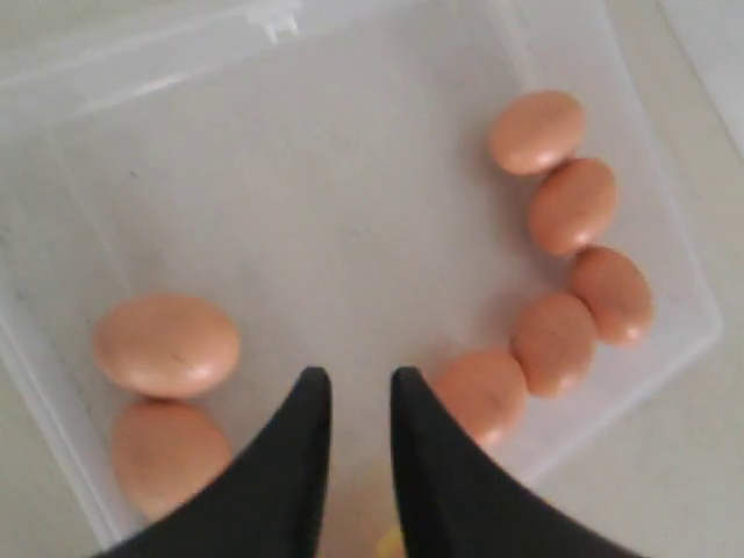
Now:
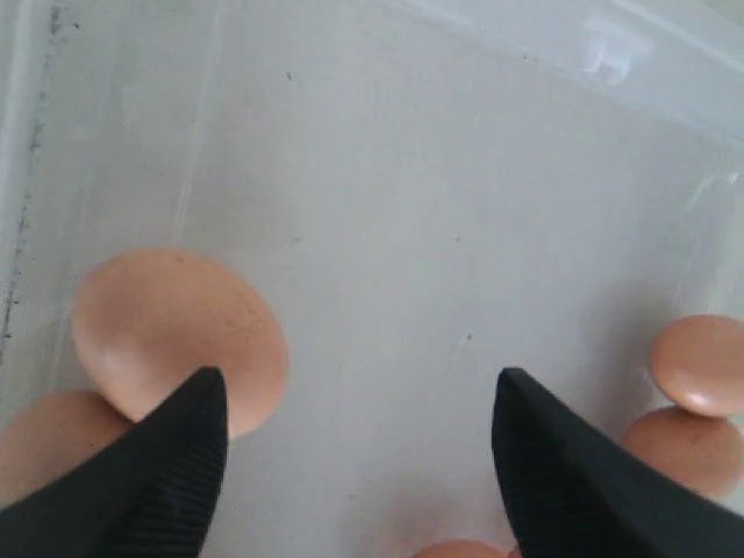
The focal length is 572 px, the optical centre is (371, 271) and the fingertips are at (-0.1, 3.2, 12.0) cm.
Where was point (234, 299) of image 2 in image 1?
[174, 304]
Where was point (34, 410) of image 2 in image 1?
[116, 424]
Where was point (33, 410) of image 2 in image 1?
[116, 425]
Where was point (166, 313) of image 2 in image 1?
[139, 331]
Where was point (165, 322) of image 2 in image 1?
[141, 336]
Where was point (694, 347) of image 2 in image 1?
[512, 129]
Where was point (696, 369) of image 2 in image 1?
[523, 142]
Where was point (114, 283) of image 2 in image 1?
[102, 332]
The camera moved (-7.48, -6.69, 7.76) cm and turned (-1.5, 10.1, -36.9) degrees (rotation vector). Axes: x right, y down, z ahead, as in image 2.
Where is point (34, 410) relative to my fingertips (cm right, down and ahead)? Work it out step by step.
Same point in image 1: (116, 424)
Lens distortion: small
With the camera's turn undone = (116, 424) rotated by (1.5, -10.1, 36.9) degrees = (-52, 188)
Disparity in y = 188 − 410 = -222 px
Pixels from centre = 188 − 271 = -83 px
Depth = (focal length × move down − pixels from centre × move ahead) ÷ disparity = (572 × (-6.69) − (-83) × 7.76) ÷ (-222) = (-3826.68 − (-644.08)) ÷ (-222) = -3182.6 ÷ (-222) = 14.3 cm
Right of the camera ≈ -8.2 cm
Down from the camera ≈ 3.4 cm
From the fingertips = (right, down, depth) − fingertips = (-8.2, 3.4, 14.3) − (-0.1, 3.2, 12.0) = (-8.1, 0.2, 2.3) cm
Between the fingers? no
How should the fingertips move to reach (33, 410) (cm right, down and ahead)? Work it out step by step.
Same point in image 1: (116, 425)
Lens distortion: small
With the camera's turn undone = (116, 425) rotated by (1.5, -10.1, 36.9) degrees = (-53, 189)
Disparity in y = 189 − 410 = -221 px
Pixels from centre = 189 − 271 = -82 px
Depth = (focal length × move down − pixels from centre × move ahead) ÷ disparity = (572 × (-6.69) − (-82) × 7.76) ÷ (-221) = (-3826.68 − (-636.32)) ÷ (-221) = -3190.36 ÷ (-221) = 14.4 cm
Right of the camera = (x − centre x) × depth ÷ focal length = (33 − 371) × 14.4 ÷ 572 = -8.5 cm
Down from the camera = (y − centre y) × depth ÷ focal length = (410 − 271) × 14.4 ÷ 572 = 3.5 cm
From the fingertips = (right, down, depth) − fingertips = (-8.5, 3.5, 14.4) − (-0.1, 3.2, 12.0) = (-8.4, 0.3, 2.4) cm
Between the fingers? no
